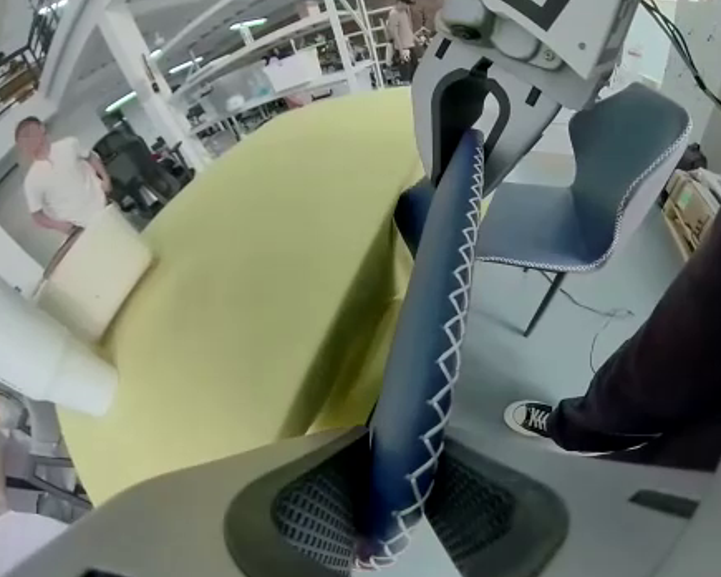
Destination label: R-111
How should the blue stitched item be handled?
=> Grip it firmly but gently so the stitching and covering aren't damaged.
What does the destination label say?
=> R-111
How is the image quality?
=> The scene is brightly lit but slightly soft, with wide-angle distortion.
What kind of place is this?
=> An indoor workshop or lab
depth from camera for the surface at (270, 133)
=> Close to 72.5 centimeters.
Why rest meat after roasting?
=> Resting lets the juices redistribute, so less runs out when it is cut.
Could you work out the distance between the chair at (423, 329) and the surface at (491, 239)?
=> Around 67.1 centimeters, point to point.
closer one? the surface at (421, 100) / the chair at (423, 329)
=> The chair at (423, 329), by the look of it.
